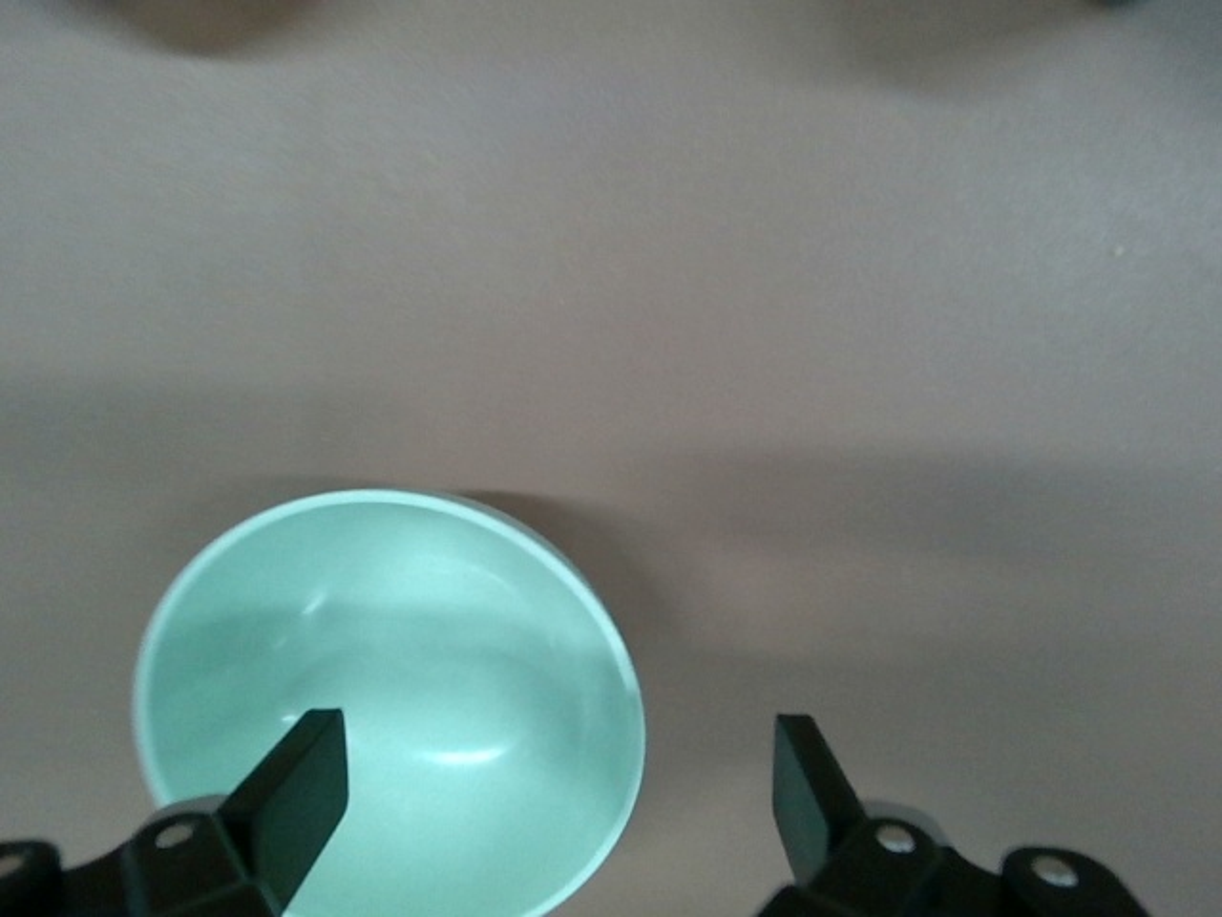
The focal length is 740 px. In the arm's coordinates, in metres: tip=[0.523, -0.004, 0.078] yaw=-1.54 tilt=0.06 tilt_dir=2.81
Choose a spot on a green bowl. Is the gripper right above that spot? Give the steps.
Green bowl: pixel (417, 612)
Going straight down, the gripper lands at: (581, 628)
Offset right in the picture ≈ -0.054 m
Offset up in the picture ≈ -0.001 m
Picture right, in the arm's axes = (cos(yaw), sin(yaw)) = (cos(-1.54), sin(-1.54)) = (0.031, -1.000)
Picture up, in the arm's axes = (-sin(yaw), cos(yaw)) = (1.000, 0.031)
Move = offset right × picture right + offset up × picture up = -0.054 × (0.031, -1.000) + (-0.001) × (1.000, 0.031) = (-0.003, 0.054) m
Target = tip + move = (0.523, -0.004) + (-0.003, 0.054) = (0.520, 0.050) m
Distance to move = √((-0.003)² + 0.054²) = 0.054 m
Lined up (within 0.02 m)? 0.054 ≥ 0.02, so no
